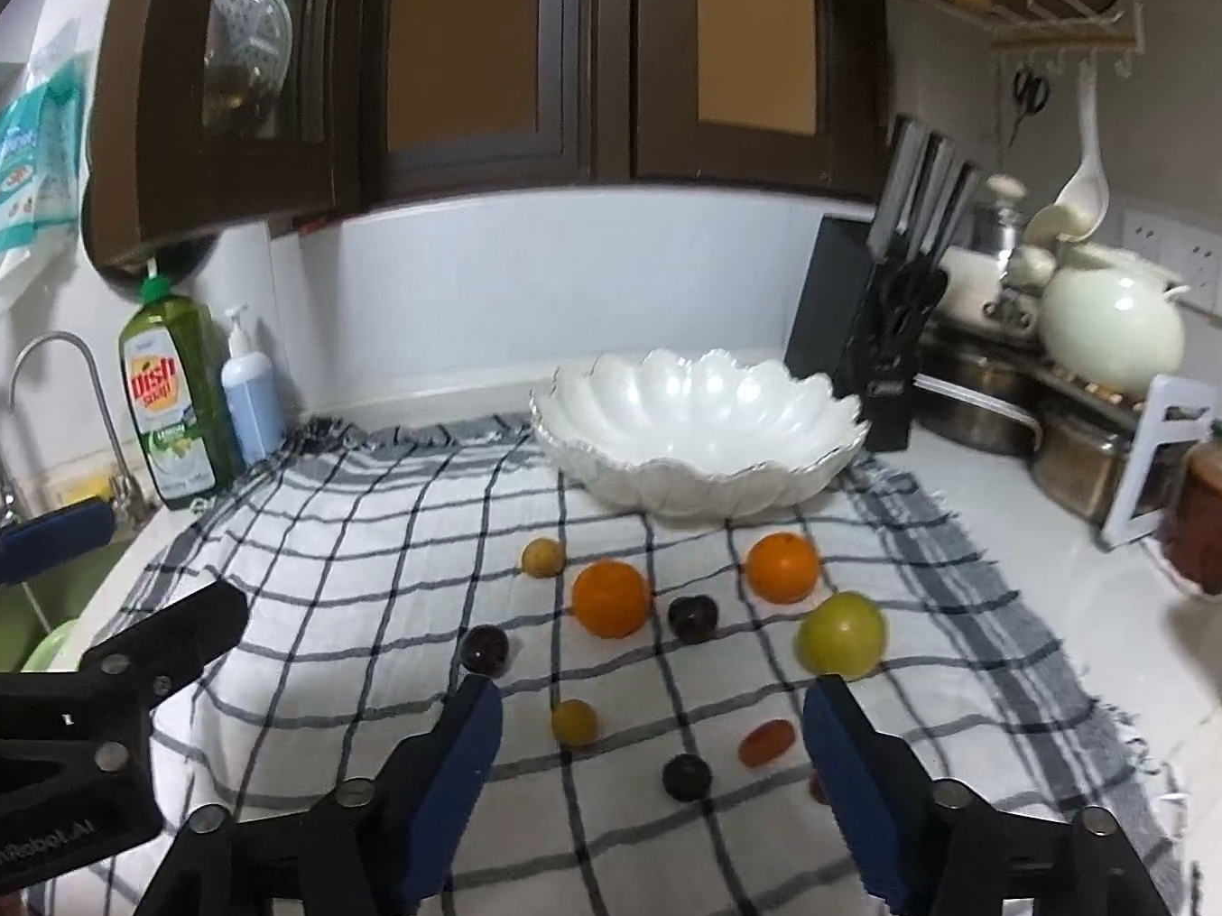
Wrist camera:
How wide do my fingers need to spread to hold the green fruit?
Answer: About 1.9 inches.
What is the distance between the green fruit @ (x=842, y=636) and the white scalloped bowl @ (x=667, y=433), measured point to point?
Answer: About 12.8 inches.
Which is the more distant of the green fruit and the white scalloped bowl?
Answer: The white scalloped bowl.
